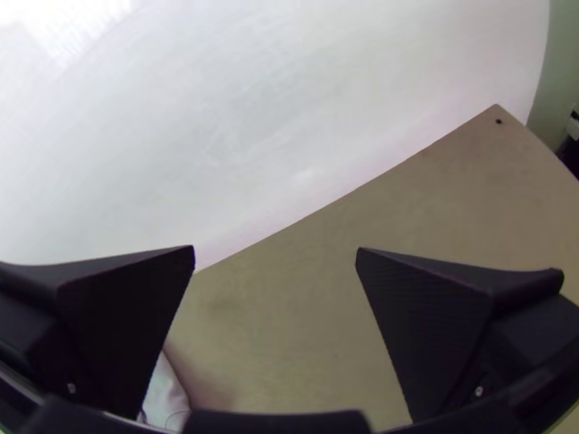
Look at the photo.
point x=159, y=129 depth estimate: 16.0 centimeters
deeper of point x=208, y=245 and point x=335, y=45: point x=208, y=245
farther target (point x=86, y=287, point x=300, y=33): point x=300, y=33
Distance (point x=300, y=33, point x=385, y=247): 15.5 centimeters
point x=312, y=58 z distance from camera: 16.1 centimeters
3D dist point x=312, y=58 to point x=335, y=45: 1.9 centimeters
